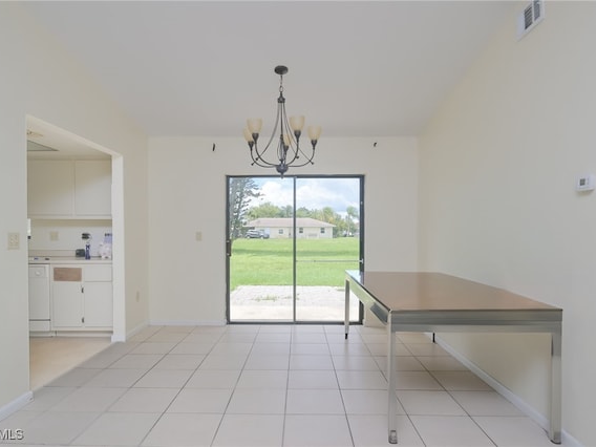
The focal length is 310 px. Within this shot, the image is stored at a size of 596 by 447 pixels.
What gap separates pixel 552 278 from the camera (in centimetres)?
198

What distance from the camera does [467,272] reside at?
9.77 ft

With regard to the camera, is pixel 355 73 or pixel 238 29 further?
pixel 355 73

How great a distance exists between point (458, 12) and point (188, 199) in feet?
11.1

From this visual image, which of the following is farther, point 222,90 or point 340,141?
point 340,141

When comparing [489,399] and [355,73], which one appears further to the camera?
[355,73]

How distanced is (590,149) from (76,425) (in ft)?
11.3

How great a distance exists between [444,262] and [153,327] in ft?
11.8

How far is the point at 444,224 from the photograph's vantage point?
3.46 metres

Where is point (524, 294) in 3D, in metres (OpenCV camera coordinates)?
(1.55, 0.49, 2.22)

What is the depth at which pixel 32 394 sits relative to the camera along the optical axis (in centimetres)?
226

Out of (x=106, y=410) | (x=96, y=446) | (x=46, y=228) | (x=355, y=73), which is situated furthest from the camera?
(x=46, y=228)

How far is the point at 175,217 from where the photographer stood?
13.5 feet

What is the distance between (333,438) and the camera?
190 cm

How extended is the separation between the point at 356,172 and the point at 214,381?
294 centimetres

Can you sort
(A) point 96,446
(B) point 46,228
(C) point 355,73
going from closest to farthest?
(A) point 96,446, (C) point 355,73, (B) point 46,228

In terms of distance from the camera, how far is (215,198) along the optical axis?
4113 millimetres

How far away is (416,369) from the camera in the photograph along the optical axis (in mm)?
2915

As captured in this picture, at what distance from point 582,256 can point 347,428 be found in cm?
168

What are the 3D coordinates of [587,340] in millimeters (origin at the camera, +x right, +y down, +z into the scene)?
(1547, 628, 1748)

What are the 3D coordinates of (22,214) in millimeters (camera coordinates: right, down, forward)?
(-1961, -63, 2162)

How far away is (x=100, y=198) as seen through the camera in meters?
3.77

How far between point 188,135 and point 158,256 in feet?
5.38
